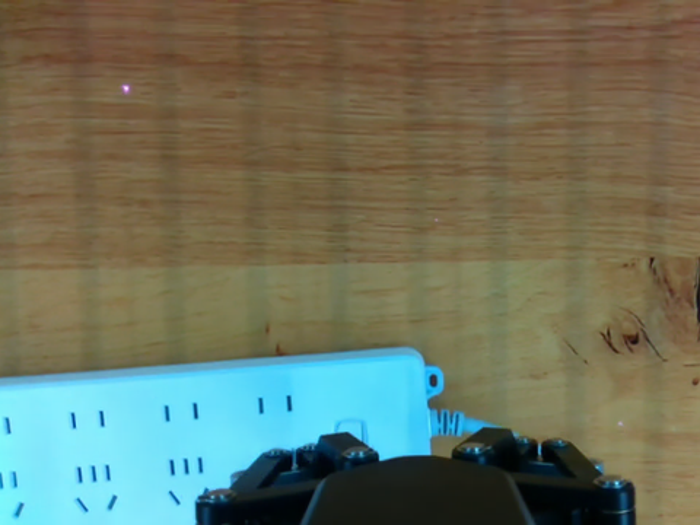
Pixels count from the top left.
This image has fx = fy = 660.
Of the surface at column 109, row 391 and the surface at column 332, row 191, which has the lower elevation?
The surface at column 332, row 191.
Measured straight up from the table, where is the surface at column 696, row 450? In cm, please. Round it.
0 centimetres.
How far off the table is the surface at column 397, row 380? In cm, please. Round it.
3 centimetres.
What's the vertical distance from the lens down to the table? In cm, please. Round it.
33 centimetres.
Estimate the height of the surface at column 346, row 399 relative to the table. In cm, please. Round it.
3 centimetres.
